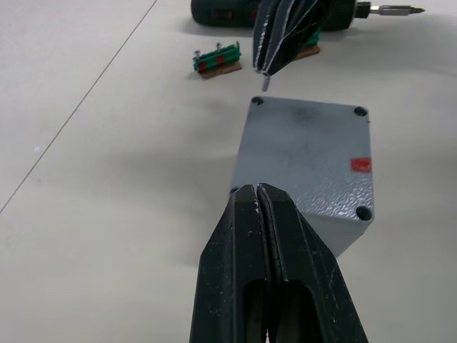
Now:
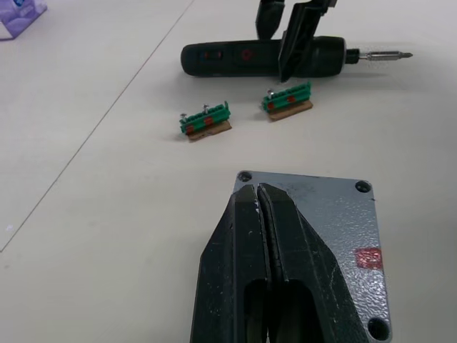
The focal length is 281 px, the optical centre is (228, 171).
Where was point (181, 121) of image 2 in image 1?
[195, 58]
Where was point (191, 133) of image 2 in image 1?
[203, 71]
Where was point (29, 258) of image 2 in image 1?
[57, 174]
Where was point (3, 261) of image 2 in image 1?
[35, 176]
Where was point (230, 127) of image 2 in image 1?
[240, 68]
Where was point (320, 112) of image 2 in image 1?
[327, 56]
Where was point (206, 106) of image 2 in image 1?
[218, 45]
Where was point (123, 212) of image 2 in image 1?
[140, 139]
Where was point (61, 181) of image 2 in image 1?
[81, 111]
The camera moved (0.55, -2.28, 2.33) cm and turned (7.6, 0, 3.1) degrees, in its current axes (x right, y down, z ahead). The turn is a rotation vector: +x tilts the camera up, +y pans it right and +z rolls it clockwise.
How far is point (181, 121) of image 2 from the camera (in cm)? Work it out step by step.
In image 1: (195, 58)
Lens distortion: small
Corrected for the turn = (195, 58) rotated by (-7.6, 0, -3.1) degrees = (192, 101)
Disparity in y = 101 - 121 = -20 px
Pixels from centre = 101 - 171 = -70 px
Depth = (focal length · move down - pixels from centre · move ahead) / disparity = (281 · (-2.28) - (-70) · 2.33) / (-20) = (-640.68 - (-163.1)) / (-20) = -477.58 / (-20) = 23.9 cm
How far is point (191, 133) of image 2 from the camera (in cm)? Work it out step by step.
In image 1: (203, 71)
Lens distortion: small
Corrected for the turn = (203, 71) rotated by (-7.6, 0, -3.1) degrees = (200, 113)
Disparity in y = 113 - 133 = -20 px
Pixels from centre = 113 - 171 = -58 px
Depth = (focal length · move down - pixels from centre · move ahead) / disparity = (281 · (-2.28) - (-58) · 2.33) / (-20) = (-640.68 - (-135.14)) / (-20) = -505.54 / (-20) = 25.3 cm
